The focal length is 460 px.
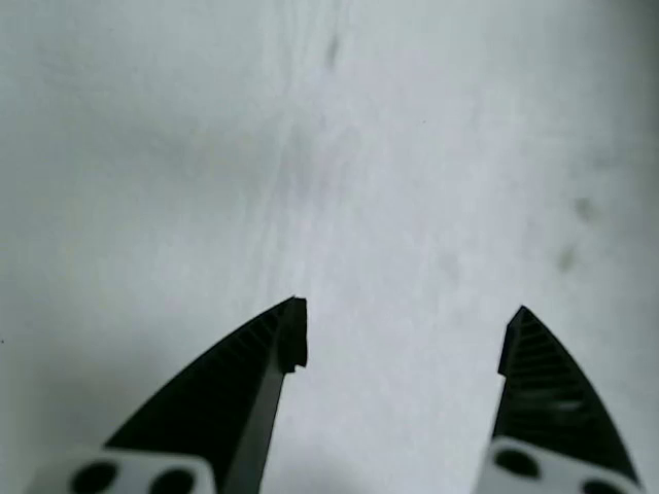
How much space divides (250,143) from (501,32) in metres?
0.113

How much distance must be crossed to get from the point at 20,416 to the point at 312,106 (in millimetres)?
203

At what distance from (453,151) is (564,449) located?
139mm

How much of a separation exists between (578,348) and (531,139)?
0.091m

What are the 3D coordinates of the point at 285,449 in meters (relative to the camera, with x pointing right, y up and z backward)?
(-0.020, -0.093, -0.215)

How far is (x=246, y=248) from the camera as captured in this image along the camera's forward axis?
206 mm

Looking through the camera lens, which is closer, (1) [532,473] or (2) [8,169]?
(1) [532,473]

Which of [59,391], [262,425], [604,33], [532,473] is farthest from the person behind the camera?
[59,391]

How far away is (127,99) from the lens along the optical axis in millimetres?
202

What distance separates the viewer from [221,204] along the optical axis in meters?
0.205

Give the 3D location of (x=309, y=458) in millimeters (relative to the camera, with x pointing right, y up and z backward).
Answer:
(-9, -97, -215)

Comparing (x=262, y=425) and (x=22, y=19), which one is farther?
(x=22, y=19)

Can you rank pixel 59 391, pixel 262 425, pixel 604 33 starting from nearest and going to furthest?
1. pixel 262 425
2. pixel 604 33
3. pixel 59 391

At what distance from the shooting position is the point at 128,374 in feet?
0.713

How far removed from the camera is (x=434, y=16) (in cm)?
19.0

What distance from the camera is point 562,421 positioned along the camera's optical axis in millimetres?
85

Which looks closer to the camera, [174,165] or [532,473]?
[532,473]

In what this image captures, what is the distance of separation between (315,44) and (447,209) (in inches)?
3.48

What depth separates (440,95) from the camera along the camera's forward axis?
0.193m

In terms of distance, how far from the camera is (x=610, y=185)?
0.193 metres

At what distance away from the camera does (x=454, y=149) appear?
195 millimetres

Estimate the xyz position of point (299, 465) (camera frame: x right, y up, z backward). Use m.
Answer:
(-0.014, -0.101, -0.216)

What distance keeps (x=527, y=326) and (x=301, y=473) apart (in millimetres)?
146
